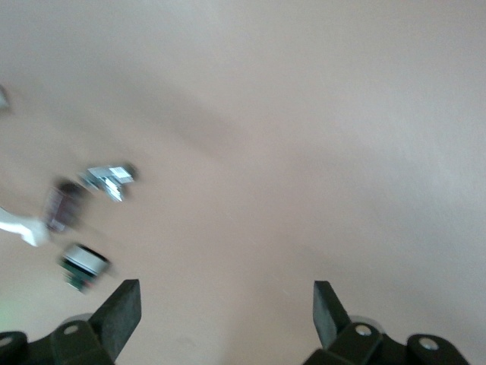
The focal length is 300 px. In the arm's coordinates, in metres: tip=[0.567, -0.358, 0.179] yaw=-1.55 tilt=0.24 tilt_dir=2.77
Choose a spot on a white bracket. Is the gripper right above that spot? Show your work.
White bracket: at (19, 225)
Spot straight below the gripper: (251, 189)
Offset right in the picture ≈ -0.294 m
Offset up in the picture ≈ -0.046 m
Picture right, in the arm's axes = (cos(yaw), sin(yaw)) = (cos(-1.55), sin(-1.55)) = (0.021, -1.000)
Picture up, in the arm's axes = (-sin(yaw), cos(yaw)) = (1.000, 0.021)
Move = offset right * picture right + offset up * picture up = -0.294 * (0.021, -1.000) + (-0.046) * (1.000, 0.021) = (-0.052, 0.293) m
Goal = tip + move = (0.567, -0.358) + (-0.052, 0.293) = (0.515, -0.065) m
Length of the move = sqrt((-0.052)^2 + 0.293^2) = 0.298 m
Lined up (within 0.02 m)? 0.298 >= 0.02, so no
